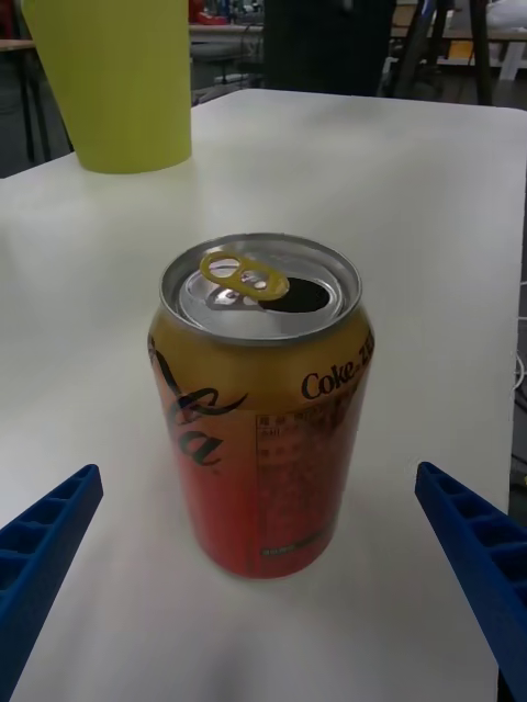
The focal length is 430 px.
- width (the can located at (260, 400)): 6.1 centimeters.
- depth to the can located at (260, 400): 10.4 centimeters.
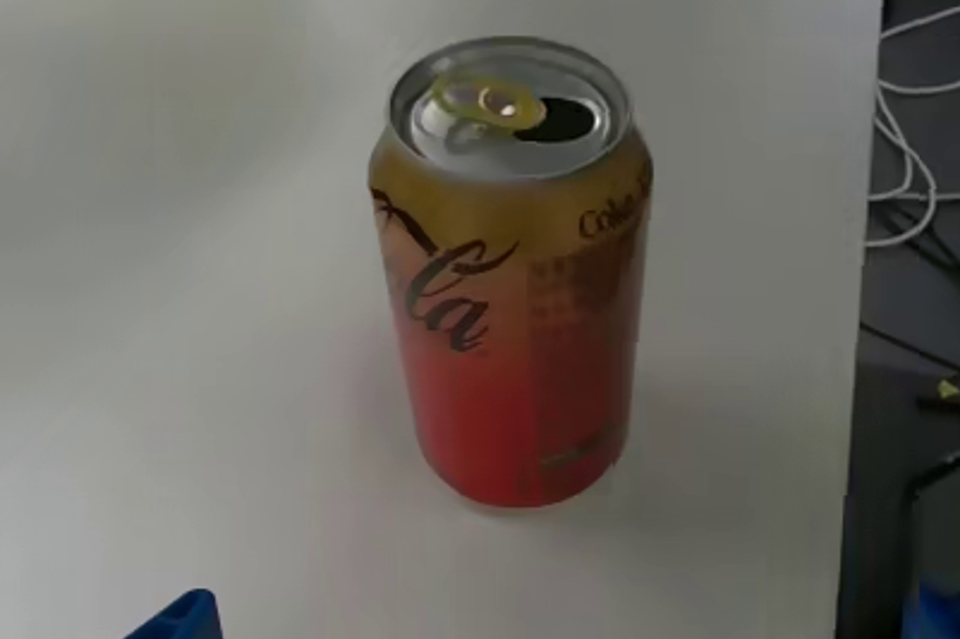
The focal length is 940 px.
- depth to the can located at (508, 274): 20.2 centimeters.
